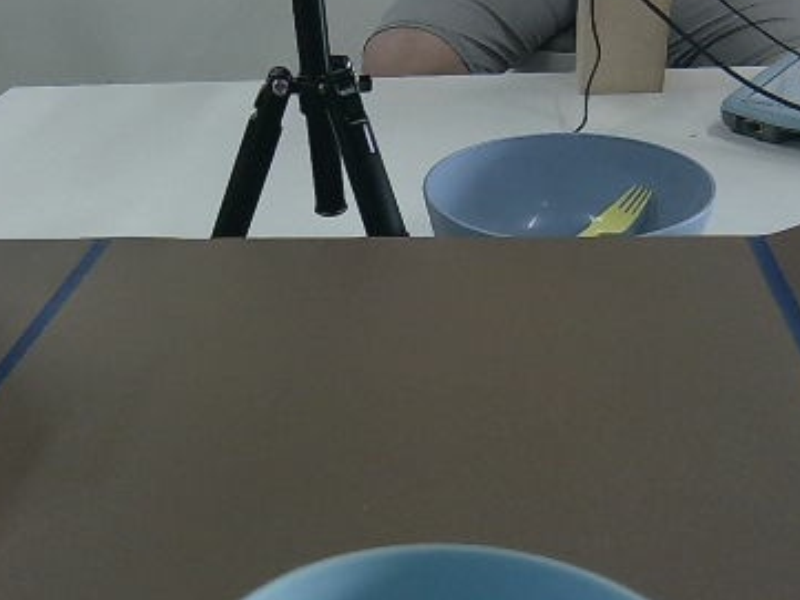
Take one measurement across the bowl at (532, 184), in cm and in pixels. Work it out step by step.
True size ~ 19.6 cm
Edges: (424, 184), (714, 184)
Apparent size = 714 - 424 = 290 px
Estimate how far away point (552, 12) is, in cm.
145.3
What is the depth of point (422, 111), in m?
1.142
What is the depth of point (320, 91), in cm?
65.6
